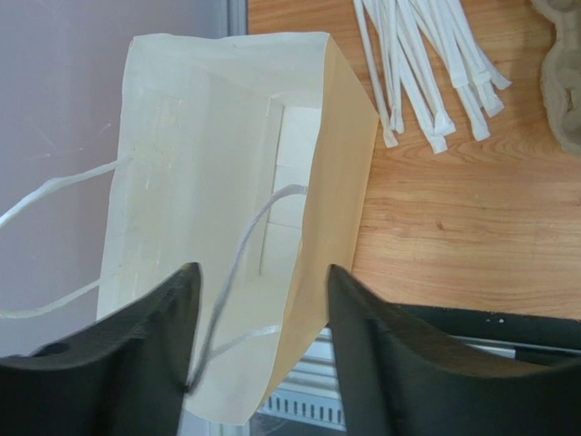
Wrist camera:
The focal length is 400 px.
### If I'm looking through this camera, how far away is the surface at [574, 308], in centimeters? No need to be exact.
41 cm.

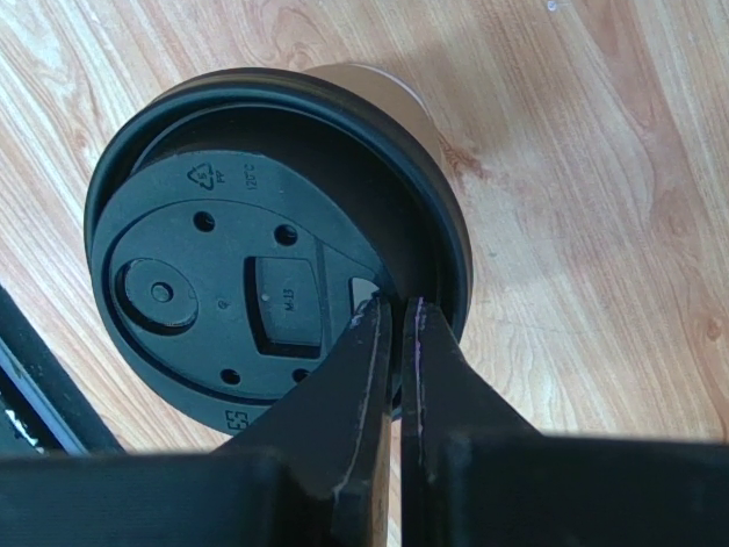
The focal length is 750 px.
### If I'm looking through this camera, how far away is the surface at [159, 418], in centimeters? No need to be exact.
34 cm.

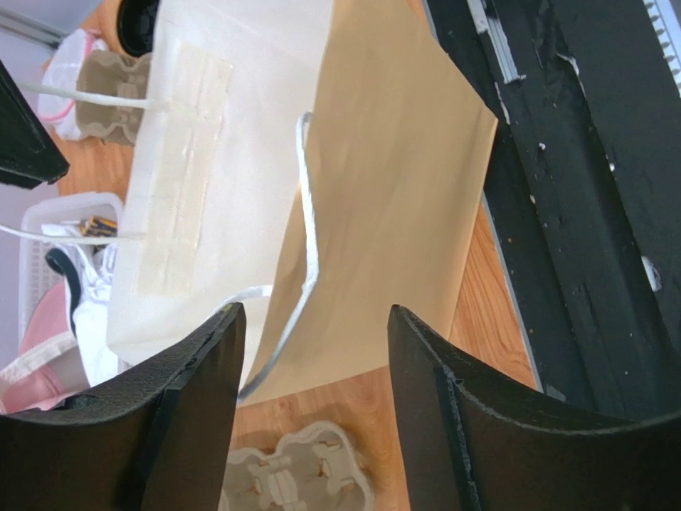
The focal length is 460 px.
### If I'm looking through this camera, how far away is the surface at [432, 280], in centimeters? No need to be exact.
36 cm.

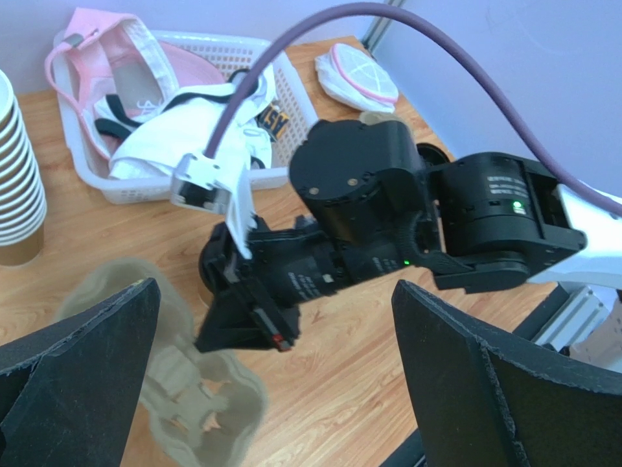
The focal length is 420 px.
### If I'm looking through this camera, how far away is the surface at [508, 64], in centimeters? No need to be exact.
84 cm.

